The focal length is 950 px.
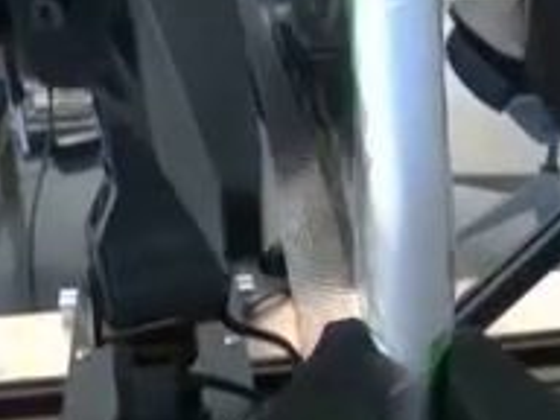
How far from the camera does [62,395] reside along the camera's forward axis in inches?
25.43

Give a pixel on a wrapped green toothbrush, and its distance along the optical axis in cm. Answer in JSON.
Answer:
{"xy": [368, 129], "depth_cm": 8.7}

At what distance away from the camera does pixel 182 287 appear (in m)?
0.552

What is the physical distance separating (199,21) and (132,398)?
1.711 feet

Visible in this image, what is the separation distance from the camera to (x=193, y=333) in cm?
60.3

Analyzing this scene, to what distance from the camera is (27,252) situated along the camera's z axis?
234.5 centimetres

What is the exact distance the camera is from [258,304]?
0.753m

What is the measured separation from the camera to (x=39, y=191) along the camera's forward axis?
2.638 metres

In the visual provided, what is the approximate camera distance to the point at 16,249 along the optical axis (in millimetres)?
2358

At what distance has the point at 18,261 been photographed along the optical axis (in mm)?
2298

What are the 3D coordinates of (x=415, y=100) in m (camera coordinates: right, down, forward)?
(0.012, -0.010, 0.085)

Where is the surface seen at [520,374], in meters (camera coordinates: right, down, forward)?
(0.023, 0.016, 0.091)

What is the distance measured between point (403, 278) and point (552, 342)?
2.022ft
